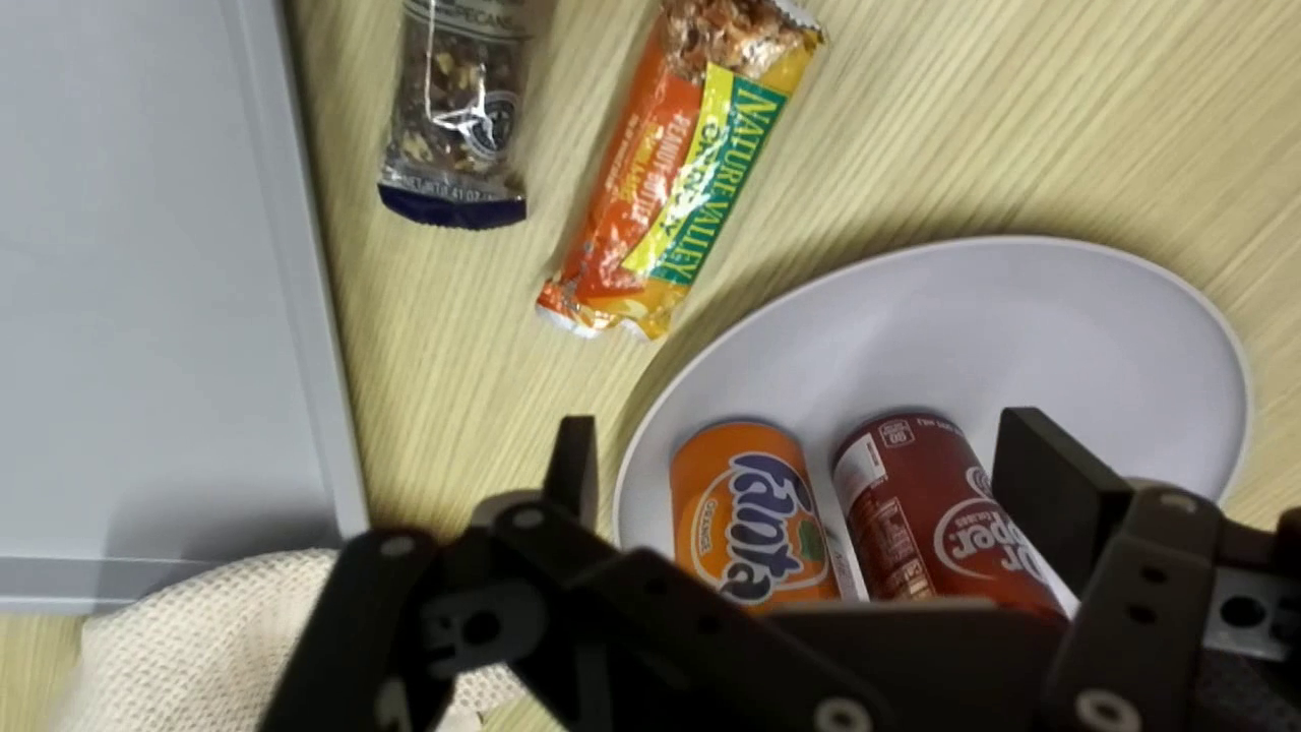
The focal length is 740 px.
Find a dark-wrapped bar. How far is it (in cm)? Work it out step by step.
Location: (463, 113)
Opposite edges: (392, 113), (520, 115)
Apparent size = √((520 − 392)² + (115 − 113)²) = 128 px
True size ≈ 3.6 cm
Distance = focal length × true size / apparent size = 740 × 3.6 / 128 = 20.8 cm
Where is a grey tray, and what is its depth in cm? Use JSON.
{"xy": [152, 255], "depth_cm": 24.7}
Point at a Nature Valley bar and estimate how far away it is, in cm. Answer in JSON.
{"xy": [682, 183], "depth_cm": 21.7}
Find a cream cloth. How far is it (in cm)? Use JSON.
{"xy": [203, 652], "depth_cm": 29.4}
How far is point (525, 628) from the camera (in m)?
0.106
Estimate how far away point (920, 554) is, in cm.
24.6
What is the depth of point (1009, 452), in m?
0.151
